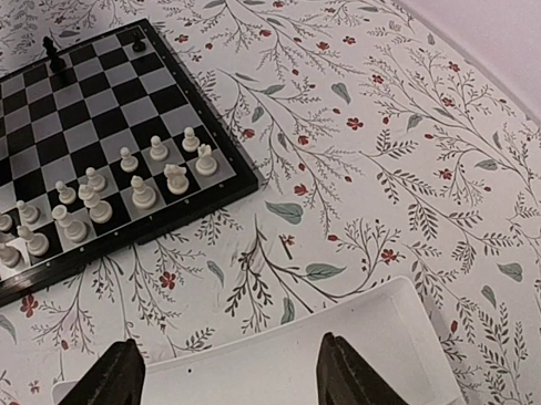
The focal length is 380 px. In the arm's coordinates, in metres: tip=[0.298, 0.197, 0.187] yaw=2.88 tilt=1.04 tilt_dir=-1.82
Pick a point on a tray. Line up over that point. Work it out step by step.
Tray: at (287, 372)
Spot straight below the gripper: (232, 379)
Offset right in the image ≈ 0.039 m
Offset up in the image ≈ 0.003 m
Image right, in the arm's axes = (cos(yaw), sin(yaw)) = (cos(2.88), sin(2.88)) = (-0.966, 0.259)
Image up, in the arm's axes = (-sin(yaw), cos(yaw)) = (-0.259, -0.966)
Move = offset right × image right + offset up × image up = 0.039 × (-0.966, 0.259) + 0.003 × (-0.259, -0.966) = (-0.038, 0.007) m
Target = tip + move = (0.298, 0.197) + (-0.038, 0.007) = (0.260, 0.204) m
Length of the move = √((-0.038)² + 0.007²) = 0.039 m
Already lined up (within 0.02 m)? 0.039 ≥ 0.02, so no
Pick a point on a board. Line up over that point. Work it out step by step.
Board: at (105, 123)
Spot straight below the gripper: (232, 379)
Offset right in the image ≈ -0.118 m
Offset up in the image ≈ 0.228 m
Image right, in the arm's axes = (cos(yaw), sin(yaw)) = (cos(2.88), sin(2.88)) = (-0.966, 0.259)
Image up, in the arm's axes = (-sin(yaw), cos(yaw)) = (-0.259, -0.966)
Move = offset right × image right + offset up × image up = -0.118 × (-0.966, 0.259) + 0.228 × (-0.259, -0.966) = (0.055, -0.251) m
Target = tip + move = (0.298, 0.197) + (0.055, -0.251) = (0.353, -0.054) m
Length of the move = √(0.055² + (-0.251)²) = 0.257 m
Already lined up (within 0.02 m)? 0.257 ≥ 0.02, so no
